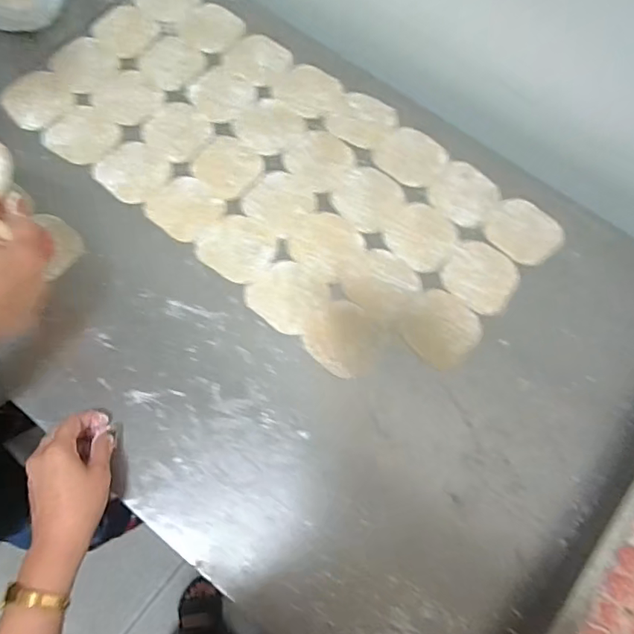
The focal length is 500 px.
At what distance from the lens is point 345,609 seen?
1.481 feet

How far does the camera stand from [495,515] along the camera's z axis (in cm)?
50.4

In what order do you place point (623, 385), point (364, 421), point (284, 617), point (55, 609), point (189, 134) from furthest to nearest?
point (189, 134), point (623, 385), point (364, 421), point (284, 617), point (55, 609)

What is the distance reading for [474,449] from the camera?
53.0 centimetres

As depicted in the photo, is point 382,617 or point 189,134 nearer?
point 382,617

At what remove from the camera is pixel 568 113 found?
69.8cm

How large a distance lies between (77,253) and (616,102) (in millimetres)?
655

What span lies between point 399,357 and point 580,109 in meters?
0.402

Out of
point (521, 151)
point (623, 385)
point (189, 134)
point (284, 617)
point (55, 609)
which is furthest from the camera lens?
point (521, 151)

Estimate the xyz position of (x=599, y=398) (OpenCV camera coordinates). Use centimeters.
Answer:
(29.6, 8.9, 56.3)

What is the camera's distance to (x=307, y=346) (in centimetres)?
54.8

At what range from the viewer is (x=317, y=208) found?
624mm

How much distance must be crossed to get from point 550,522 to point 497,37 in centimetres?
60.2

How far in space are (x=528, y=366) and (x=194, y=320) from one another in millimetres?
366

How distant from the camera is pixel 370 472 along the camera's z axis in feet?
1.656

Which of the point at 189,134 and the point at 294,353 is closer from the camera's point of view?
the point at 294,353

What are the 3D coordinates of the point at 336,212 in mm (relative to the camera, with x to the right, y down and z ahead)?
(21, -123, 625)

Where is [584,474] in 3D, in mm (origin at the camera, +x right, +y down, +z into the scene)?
(269, 162, 531)

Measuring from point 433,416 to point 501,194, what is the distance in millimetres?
301

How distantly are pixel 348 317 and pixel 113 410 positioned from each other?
0.885 feet

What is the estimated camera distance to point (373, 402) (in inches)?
20.94

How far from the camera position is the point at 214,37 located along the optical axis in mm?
710

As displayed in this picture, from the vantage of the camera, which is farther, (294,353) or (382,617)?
(294,353)
